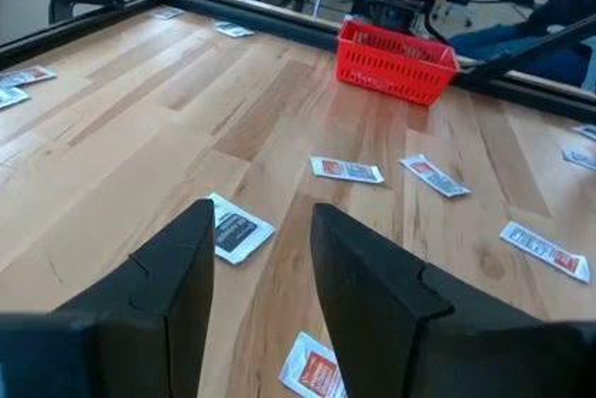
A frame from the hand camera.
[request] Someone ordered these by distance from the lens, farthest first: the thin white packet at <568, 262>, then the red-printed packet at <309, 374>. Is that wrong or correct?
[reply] Correct.
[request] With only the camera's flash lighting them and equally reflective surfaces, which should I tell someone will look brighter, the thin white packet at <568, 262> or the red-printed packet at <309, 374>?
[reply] The red-printed packet.
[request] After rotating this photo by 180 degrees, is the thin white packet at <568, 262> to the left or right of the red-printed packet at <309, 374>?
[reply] Left.
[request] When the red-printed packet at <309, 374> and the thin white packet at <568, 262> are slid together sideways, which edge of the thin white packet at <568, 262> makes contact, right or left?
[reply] Left.
